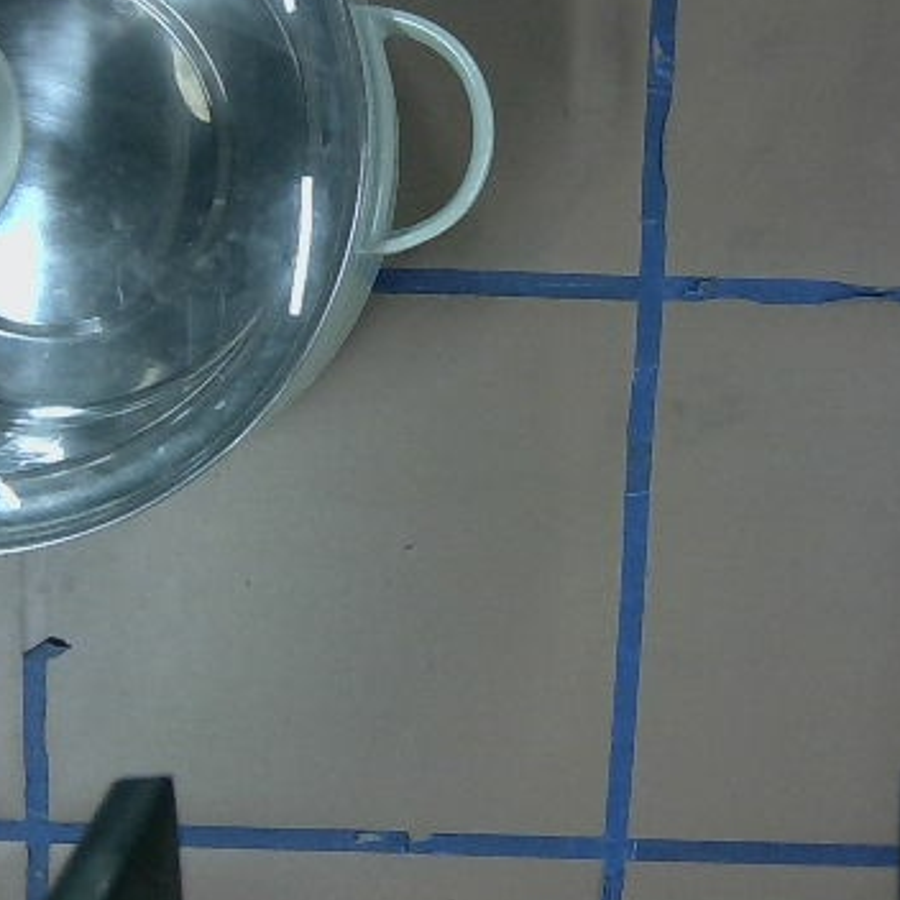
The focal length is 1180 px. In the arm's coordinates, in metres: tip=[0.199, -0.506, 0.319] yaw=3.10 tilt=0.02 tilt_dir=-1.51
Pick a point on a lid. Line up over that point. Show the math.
Lid: pixel (77, 218)
Where the gripper would land: (478, 458)
Error right in the image ≈ -0.130 m
Error up in the image ≈ 0.093 m
Image right, in the arm's axes = (cos(yaw), sin(yaw)) = (cos(3.10), sin(3.10)) = (-0.999, 0.042)
Image up, in the arm's axes = (-sin(yaw), cos(yaw)) = (-0.042, -0.999)
Move = error right × image right + error up × image up = -0.130 × (-0.999, 0.042) + 0.093 × (-0.042, -0.999) = (0.126, -0.098) m
Target = tip + move = (0.199, -0.506) + (0.126, -0.098) = (0.325, -0.604) m
Length of the move = √(0.126² + (-0.098)²) = 0.160 m
Already lined up (within 0.02 m)? 0.160 ≥ 0.02, so no
